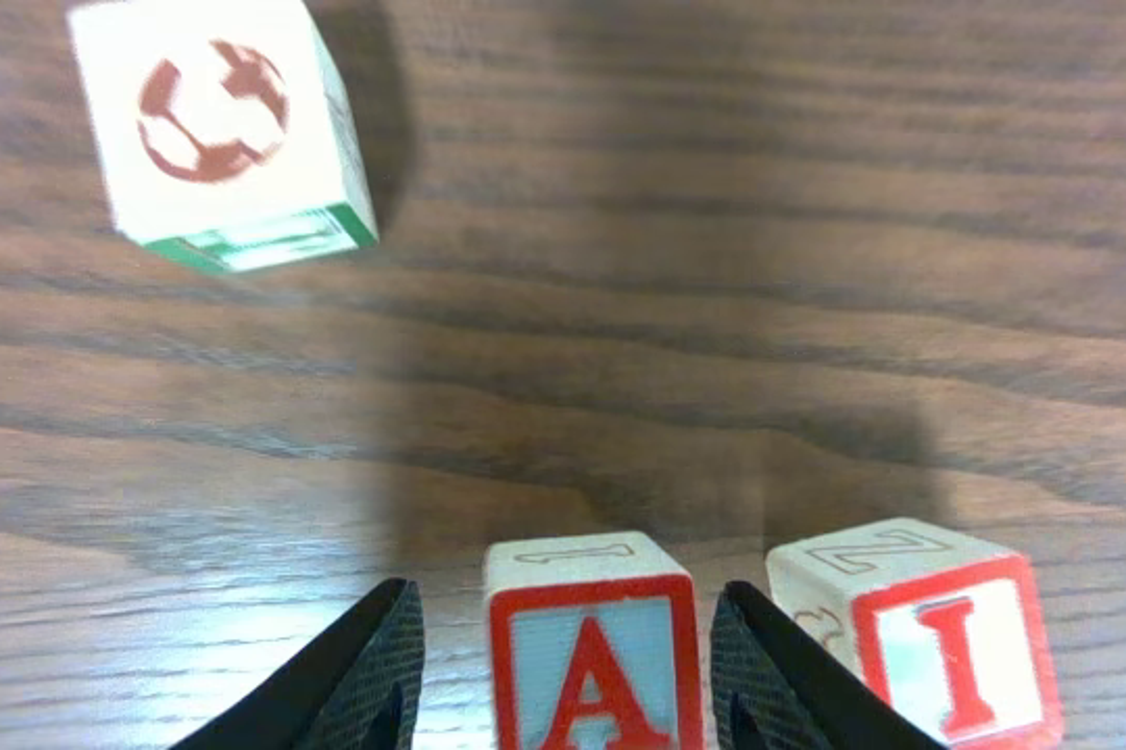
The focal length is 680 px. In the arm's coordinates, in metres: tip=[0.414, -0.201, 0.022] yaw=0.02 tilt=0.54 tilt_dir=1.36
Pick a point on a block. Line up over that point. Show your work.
Block: pixel (591, 596)
Spot straight below the gripper: (555, 615)
Error right in the picture ≈ 0.004 m
Error up in the picture ≈ 0.003 m
Picture right, in the arm's axes = (cos(yaw), sin(yaw)) = (cos(0.02), sin(0.02)) = (1.000, 0.020)
Picture up, in the arm's axes = (-sin(yaw), cos(yaw)) = (-0.020, 1.000)
Move = error right · picture right + error up · picture up = 0.004 · (1.000, 0.020) + 0.003 · (-0.020, 1.000) = (0.004, 0.003) m
Goal = tip + move = (0.414, -0.201) + (0.004, 0.003) = (0.418, -0.198) m
Length of the move = √(0.004² + 0.003²) = 0.005 m
Already lined up (within 0.02 m)? 0.005 < 0.02, so yes
